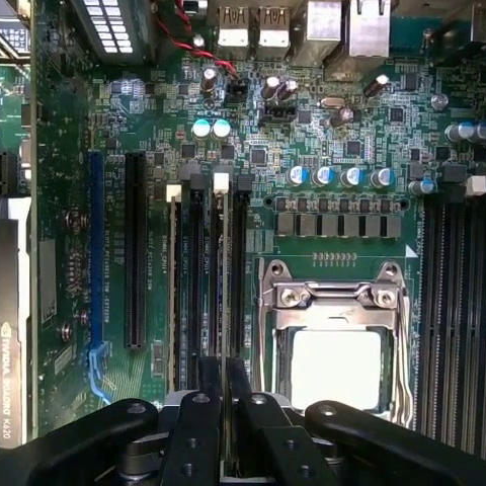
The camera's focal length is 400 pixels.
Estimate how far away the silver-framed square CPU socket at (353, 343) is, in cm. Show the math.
Physical span ≈ 7.2 cm
Opposite edges: (259, 343), (408, 343)
Span in the image = 408 − 259 = 149 px
Depth = focal length × physical span ÷ span in the image = 400 × 7.2 ÷ 149 = 19.3 cm
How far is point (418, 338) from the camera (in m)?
0.20
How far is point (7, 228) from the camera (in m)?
0.12
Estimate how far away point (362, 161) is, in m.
0.19
